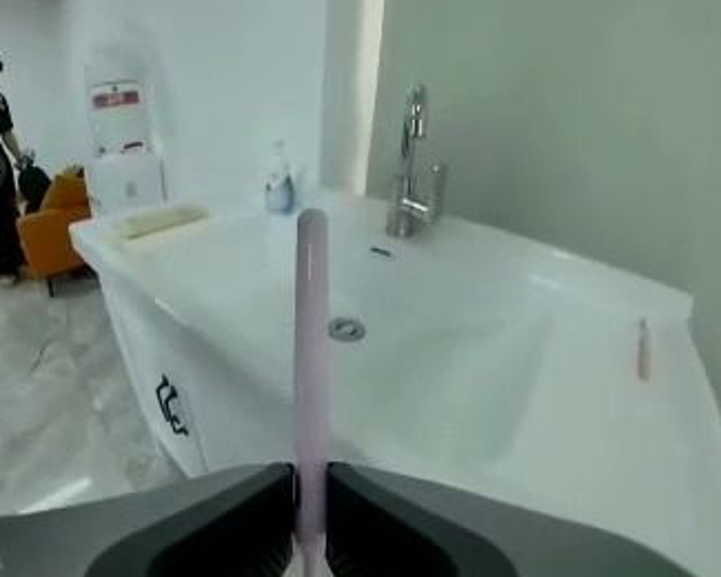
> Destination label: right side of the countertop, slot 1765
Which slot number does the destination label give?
The destination label gives slot 1765.
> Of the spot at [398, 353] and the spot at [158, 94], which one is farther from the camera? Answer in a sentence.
The more distant is the spot at [158, 94].
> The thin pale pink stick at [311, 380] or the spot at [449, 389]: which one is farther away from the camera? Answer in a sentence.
The farther one is the spot at [449, 389].
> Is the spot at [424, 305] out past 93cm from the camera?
no
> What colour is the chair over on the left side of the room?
Orange
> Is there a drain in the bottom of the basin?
Yes, there is.
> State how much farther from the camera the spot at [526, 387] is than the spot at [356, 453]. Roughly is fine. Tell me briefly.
12cm, approximately.
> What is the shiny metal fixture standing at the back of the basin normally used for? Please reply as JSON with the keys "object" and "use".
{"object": "faucet", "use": "turning on and directing running water for washing"}
